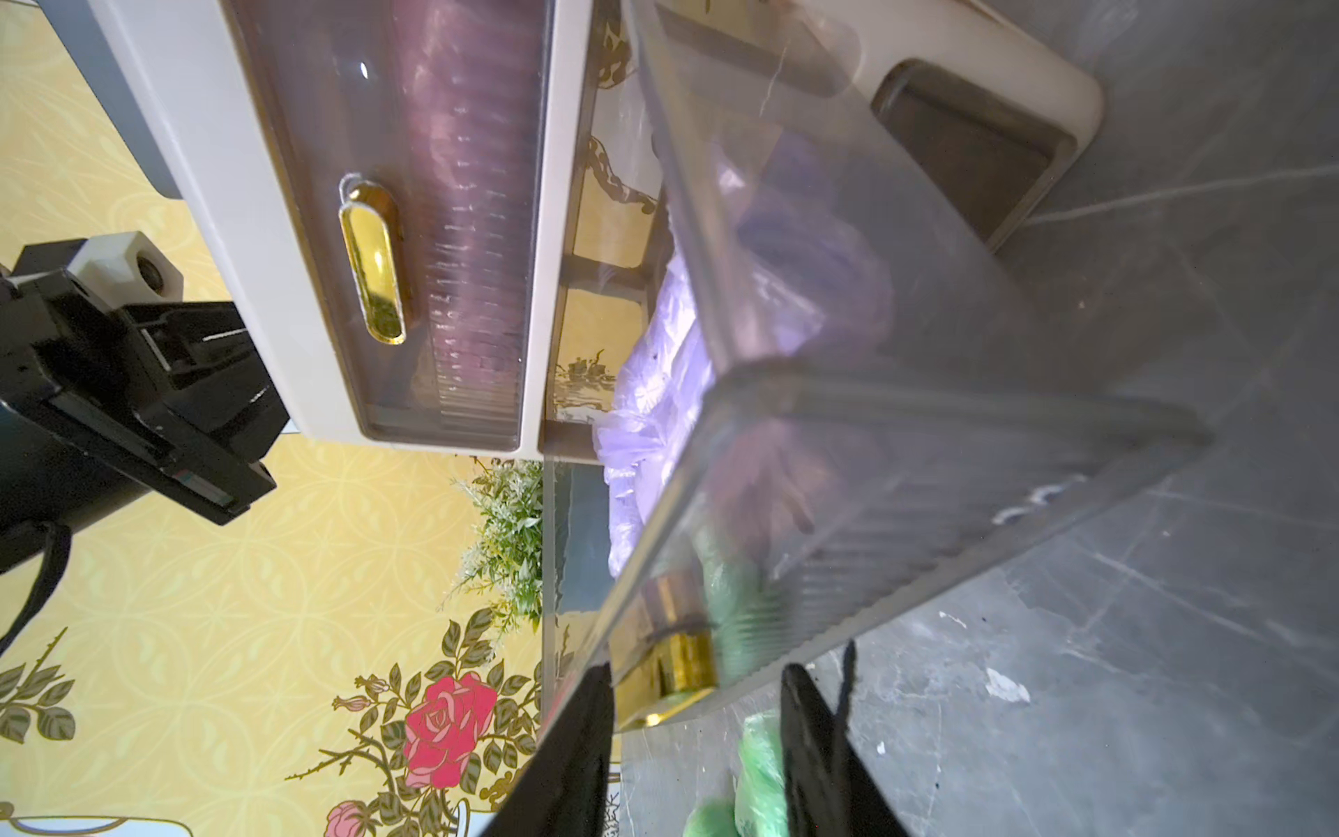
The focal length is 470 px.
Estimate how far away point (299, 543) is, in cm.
69.5
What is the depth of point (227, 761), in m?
0.580
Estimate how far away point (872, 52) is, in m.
0.123
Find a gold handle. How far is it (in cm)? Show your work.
Pixel: (369, 219)
Edge pixels: (366, 181), (378, 340)
Span in the image = √((378 - 366)² + (340 - 181)²) = 159 px
True span ≈ 5.7 cm
Depth = focal length · true span / span in the image = 470 · 5.7 / 159 = 16.8 cm
